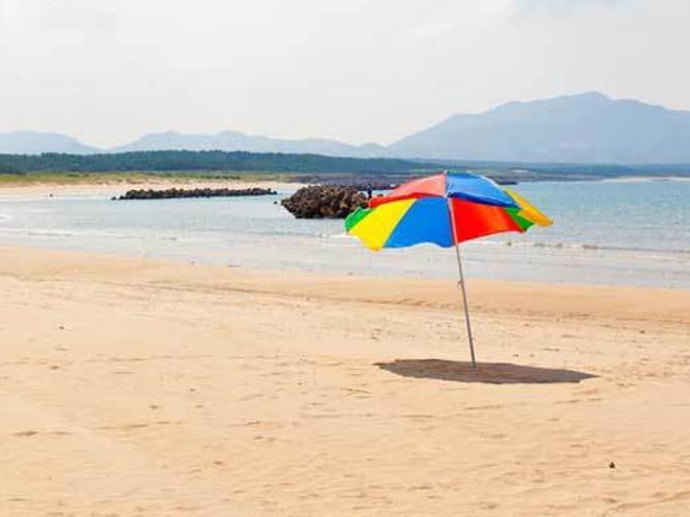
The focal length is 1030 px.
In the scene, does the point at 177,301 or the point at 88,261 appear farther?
the point at 88,261

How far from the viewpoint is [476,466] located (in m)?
7.46

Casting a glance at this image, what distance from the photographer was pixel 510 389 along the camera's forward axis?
34.4 ft

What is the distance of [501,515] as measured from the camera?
6359 millimetres

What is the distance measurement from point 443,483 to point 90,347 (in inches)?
248

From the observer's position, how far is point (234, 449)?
7870 millimetres

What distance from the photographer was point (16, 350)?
38.5 ft

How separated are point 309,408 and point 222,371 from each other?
200cm

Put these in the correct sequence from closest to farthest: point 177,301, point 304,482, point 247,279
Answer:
point 304,482 < point 177,301 < point 247,279

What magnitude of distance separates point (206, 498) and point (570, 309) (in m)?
14.6

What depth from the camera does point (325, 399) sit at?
967cm

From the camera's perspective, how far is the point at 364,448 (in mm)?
7929

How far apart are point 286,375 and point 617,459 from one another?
4.12 m

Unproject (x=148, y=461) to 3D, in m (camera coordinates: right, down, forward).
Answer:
(-1.43, 1.48, 7.53)

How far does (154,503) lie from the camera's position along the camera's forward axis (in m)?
6.54

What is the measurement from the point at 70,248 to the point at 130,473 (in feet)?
108

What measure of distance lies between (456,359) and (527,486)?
5.63 m

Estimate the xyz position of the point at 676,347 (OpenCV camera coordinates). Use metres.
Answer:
(4.69, 1.26, 14.41)

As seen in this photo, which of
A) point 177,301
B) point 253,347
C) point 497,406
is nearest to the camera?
point 497,406

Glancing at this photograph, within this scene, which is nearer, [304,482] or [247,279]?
[304,482]

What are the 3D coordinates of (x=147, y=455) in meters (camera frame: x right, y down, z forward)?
(-1.46, 1.47, 7.67)

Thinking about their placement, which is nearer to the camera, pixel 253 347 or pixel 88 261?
pixel 253 347

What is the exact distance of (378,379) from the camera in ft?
35.2
